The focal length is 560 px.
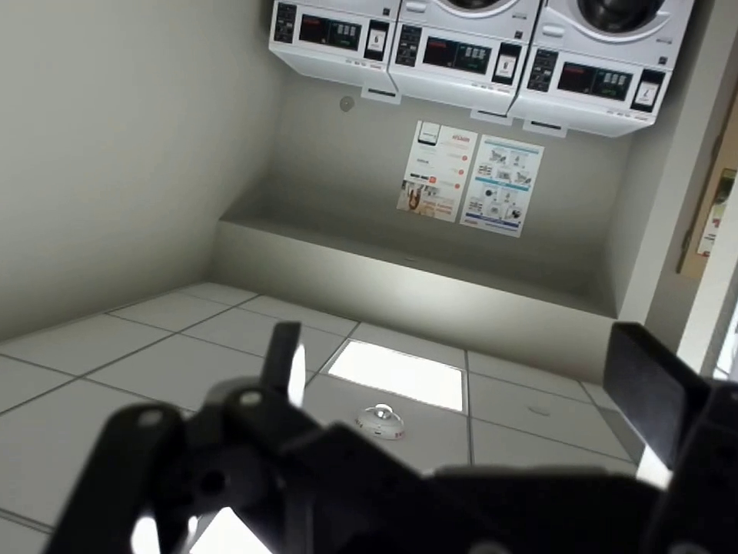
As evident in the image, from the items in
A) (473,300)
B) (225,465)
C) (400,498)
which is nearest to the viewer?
(400,498)

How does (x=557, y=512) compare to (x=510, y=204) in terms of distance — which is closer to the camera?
(x=557, y=512)

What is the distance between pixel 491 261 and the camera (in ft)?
13.571

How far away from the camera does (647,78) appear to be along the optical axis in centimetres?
321.9

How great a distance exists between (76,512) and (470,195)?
4.157m

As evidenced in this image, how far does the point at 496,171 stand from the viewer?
4.084 metres

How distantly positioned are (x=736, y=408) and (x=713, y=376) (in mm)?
1248

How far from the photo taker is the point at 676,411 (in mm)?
130

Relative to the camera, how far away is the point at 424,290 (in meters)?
3.227

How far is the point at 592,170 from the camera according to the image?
401.6cm

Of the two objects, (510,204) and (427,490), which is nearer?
(427,490)

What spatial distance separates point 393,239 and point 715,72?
7.092ft

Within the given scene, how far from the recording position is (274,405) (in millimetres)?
114

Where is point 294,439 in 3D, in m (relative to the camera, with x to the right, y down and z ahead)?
(-0.013, 0.028, 0.098)

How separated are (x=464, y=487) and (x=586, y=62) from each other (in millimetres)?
3612

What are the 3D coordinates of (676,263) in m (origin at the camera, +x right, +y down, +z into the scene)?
(1.718, -0.075, 3.239)

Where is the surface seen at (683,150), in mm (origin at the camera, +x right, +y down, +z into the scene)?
(1720, -695, 3174)

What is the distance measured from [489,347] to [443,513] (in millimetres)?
3208

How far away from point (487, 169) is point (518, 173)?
22.2 cm

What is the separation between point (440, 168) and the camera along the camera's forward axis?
4125 mm

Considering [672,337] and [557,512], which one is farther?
[672,337]

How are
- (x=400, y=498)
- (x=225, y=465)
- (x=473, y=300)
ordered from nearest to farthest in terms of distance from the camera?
(x=400, y=498) < (x=225, y=465) < (x=473, y=300)

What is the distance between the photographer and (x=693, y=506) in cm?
8.1
